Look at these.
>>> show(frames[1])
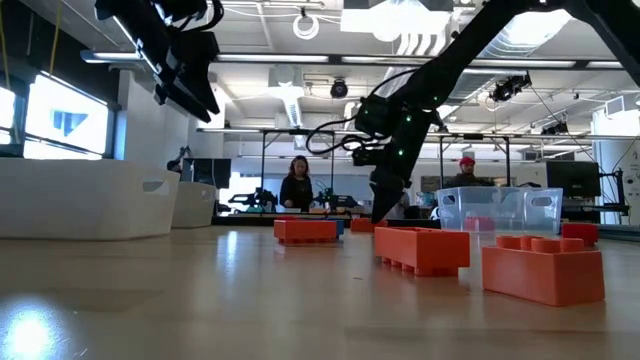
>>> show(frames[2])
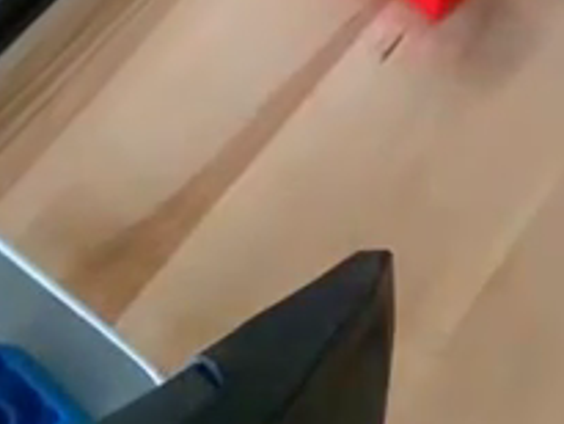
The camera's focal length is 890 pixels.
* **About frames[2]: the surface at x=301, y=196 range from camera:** 0.30 metres
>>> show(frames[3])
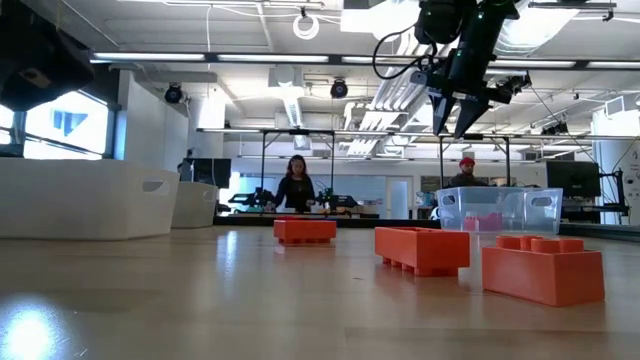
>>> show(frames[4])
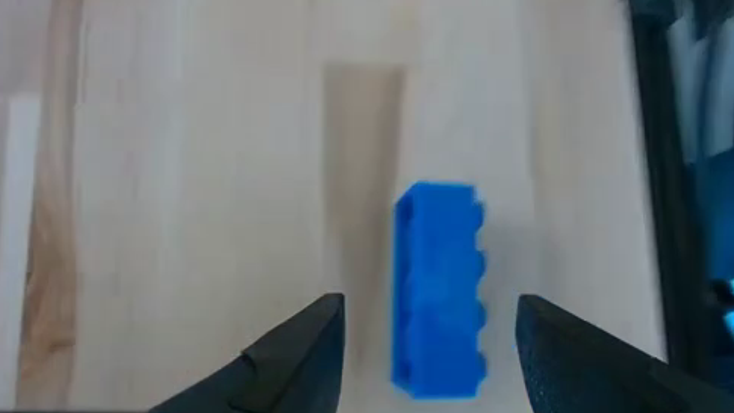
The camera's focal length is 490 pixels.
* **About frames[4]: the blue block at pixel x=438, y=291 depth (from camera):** 0.14 metres
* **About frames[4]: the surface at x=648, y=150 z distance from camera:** 0.20 metres
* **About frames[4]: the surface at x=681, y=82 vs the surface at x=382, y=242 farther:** the surface at x=681, y=82
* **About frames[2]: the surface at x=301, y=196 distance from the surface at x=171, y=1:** 0.09 metres
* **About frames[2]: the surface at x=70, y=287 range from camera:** 0.31 metres
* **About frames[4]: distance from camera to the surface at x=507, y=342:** 0.18 metres
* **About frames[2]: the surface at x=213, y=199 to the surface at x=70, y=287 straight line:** 0.05 metres
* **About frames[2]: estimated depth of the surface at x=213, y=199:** 0.31 metres
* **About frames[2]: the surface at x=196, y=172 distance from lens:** 0.31 metres
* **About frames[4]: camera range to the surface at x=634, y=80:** 0.21 metres
